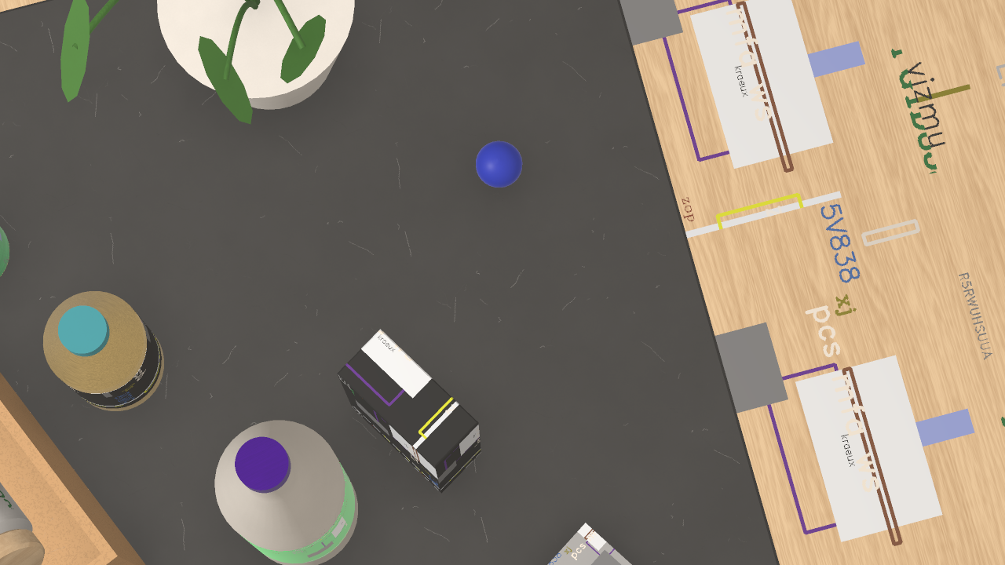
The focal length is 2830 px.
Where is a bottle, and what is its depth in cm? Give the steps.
Location: (286, 493)
Edge pixels: (233, 527), (340, 463)
Size in pixels = √((340 - 233)² + (527 - 463)²) = 125 px
Physical size ≈ 7.4 cm
Distance = focal length · physical size / size in pixels = 2830 · 7.4 / 125 = 167.5 cm
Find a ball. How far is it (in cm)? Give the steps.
Location: (498, 164)
Edge pixels: (498, 141), (498, 187)
Size in pixels = 187 - 141 = 46 px
Physical size ≈ 3.0 cm
Distance = focal length · physical size / size in pixels = 2830 · 3.0 / 46 = 184.6 cm
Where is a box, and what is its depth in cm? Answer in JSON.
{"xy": [411, 410], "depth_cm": 171.2}
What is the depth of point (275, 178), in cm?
191.0
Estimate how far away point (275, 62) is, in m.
1.806
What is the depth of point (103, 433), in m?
1.882
